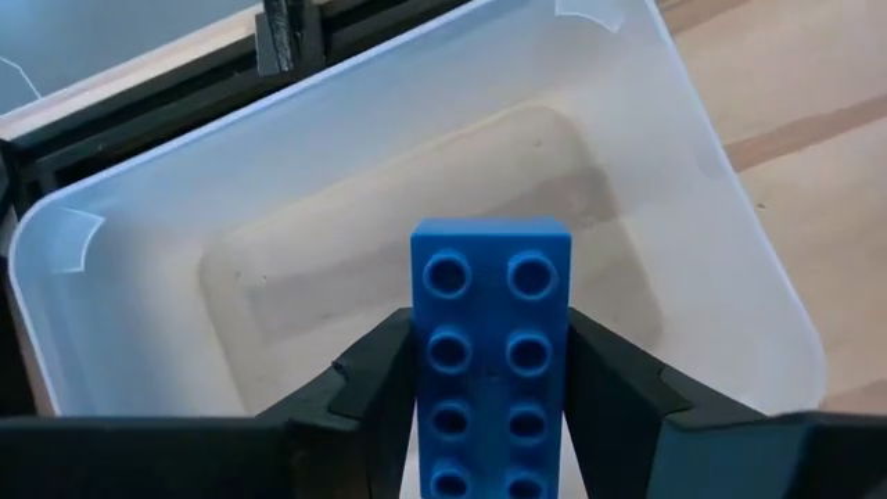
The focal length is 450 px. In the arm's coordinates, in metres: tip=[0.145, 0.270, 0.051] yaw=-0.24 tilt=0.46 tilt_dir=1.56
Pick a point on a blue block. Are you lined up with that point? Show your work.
Blue block: at (488, 348)
Going straight down, the gripper lands at: (488, 331)
Error right in the picture ≈ 0.000 m
Error up in the picture ≈ -0.002 m
Picture right, in the arm's axes = (cos(yaw), sin(yaw)) = (cos(-0.24), sin(-0.24)) = (0.971, -0.238)
Picture up, in the arm's axes = (-sin(yaw), cos(yaw)) = (0.238, 0.971)
Move = error right * picture right + error up * picture up = 0.000 * (0.971, -0.238) + (-0.002) * (0.238, 0.971) = (0.000, -0.002) m
Goal = tip + move = (0.145, 0.270) + (0.000, -0.002) = (0.145, 0.268) m
Length of the move = sqrt(0.000^2 + (-0.002)^2) = 0.002 m
Lined up (within 0.02 m)? 0.002 < 0.02, so yes
